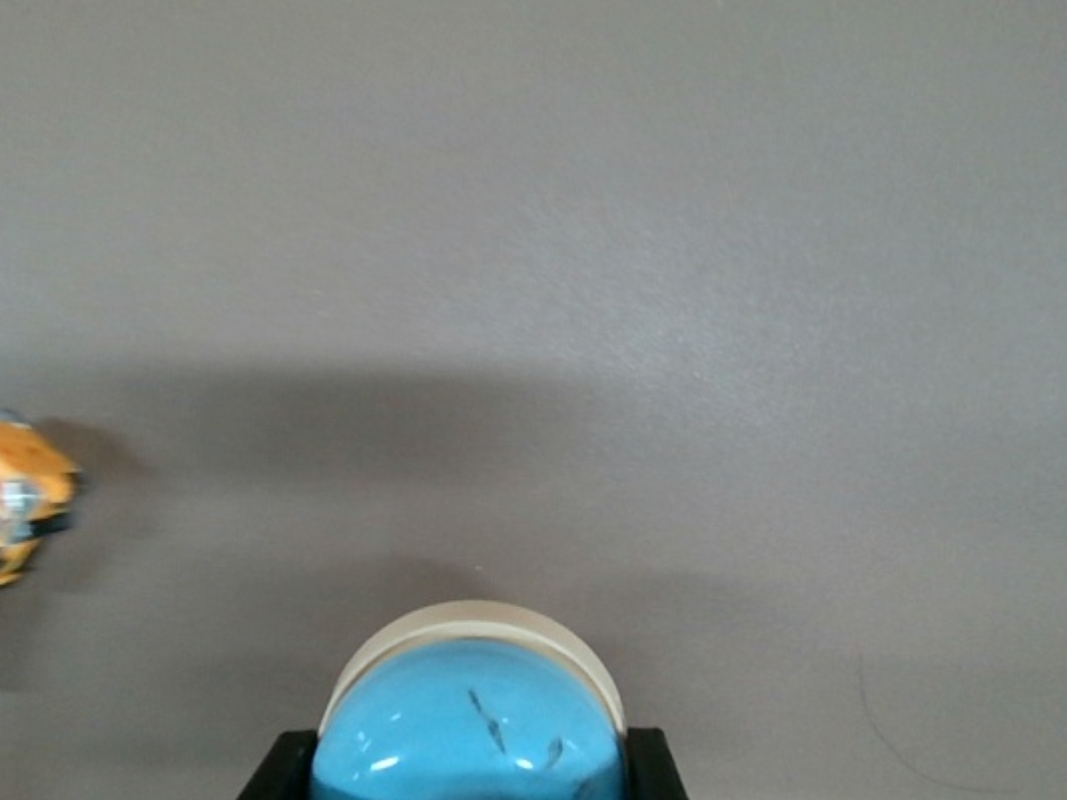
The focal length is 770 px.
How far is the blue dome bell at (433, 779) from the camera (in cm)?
13.3
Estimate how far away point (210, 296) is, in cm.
20.2
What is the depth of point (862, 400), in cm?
21.0
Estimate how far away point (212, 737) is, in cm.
21.8
